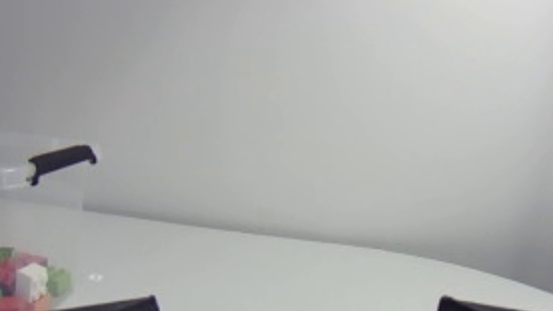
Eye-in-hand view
- lens-to-spot at (176, 152) distance: 0.806 m
- the spot at (74, 64) depth: 0.789 m
- point-to-point distance the spot at (176, 152)–the spot at (96, 294): 0.350 m
- measured depth of the spot at (96, 294): 0.503 m
- the spot at (376, 92) camera depth: 0.775 m
- range to the spot at (82, 118): 0.804 m
- measured distance the spot at (194, 276) to the spot at (82, 118): 0.404 m
